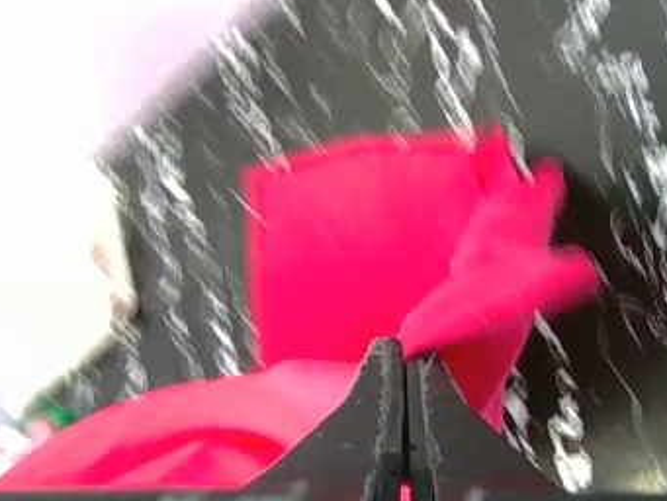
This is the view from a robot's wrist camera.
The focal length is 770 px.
(1) What's the camera depth reading for the spot at (x=175, y=141) in cm? Roughly is fine.
Solution: Depth: 85 cm.
(2) I need the actual distance from the spot at (x=642, y=59) to the spot at (x=96, y=112), not the on-screen one. (in cm) Roughly is fine.
Solution: They're about 58 cm apart.
(3) What's the distance to the spot at (x=67, y=75) from the camera position in cm? Roughly is fine.
Solution: Roughly 78 cm.
